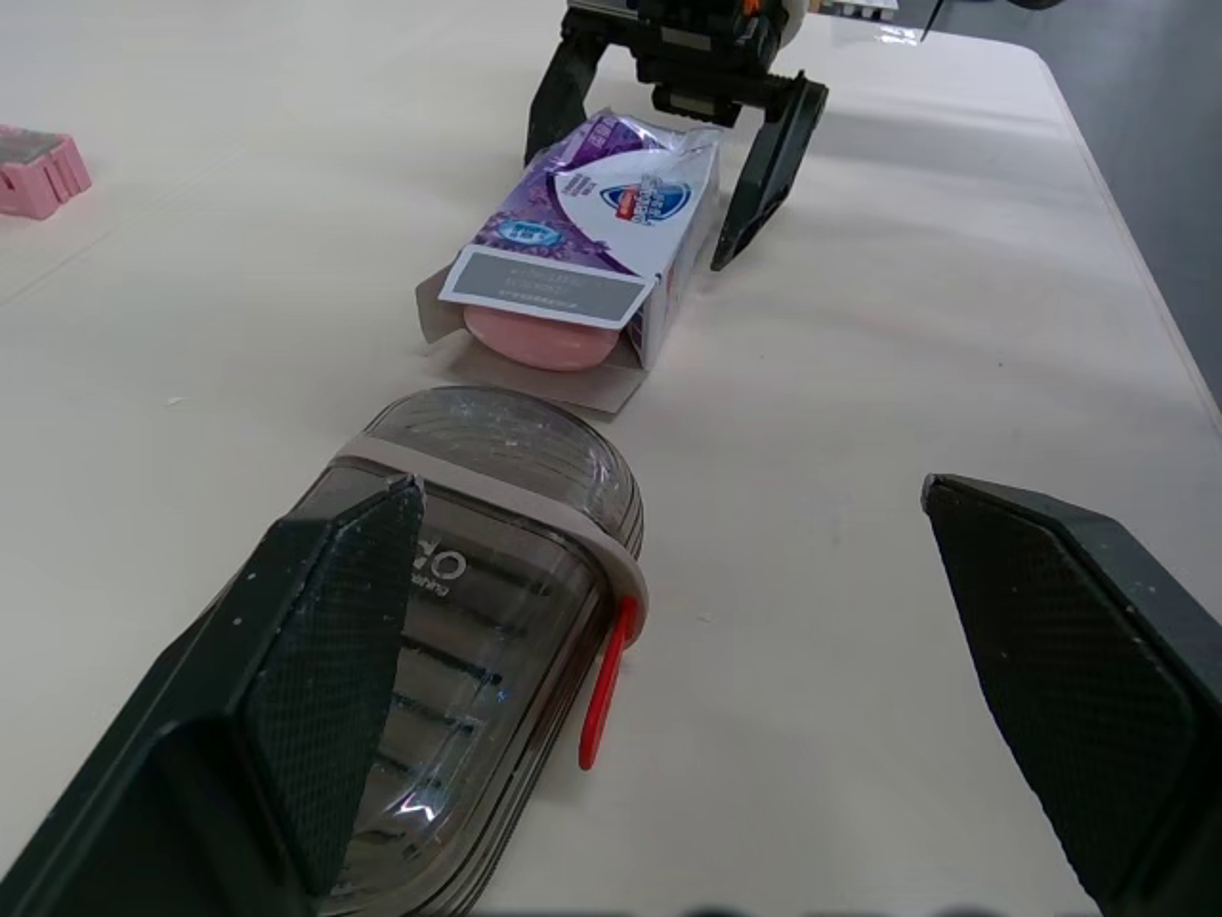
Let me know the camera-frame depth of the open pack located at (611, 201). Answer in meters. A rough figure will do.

0.26

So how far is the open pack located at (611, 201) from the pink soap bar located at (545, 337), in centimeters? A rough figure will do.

6

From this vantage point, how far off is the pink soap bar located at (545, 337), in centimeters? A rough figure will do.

23

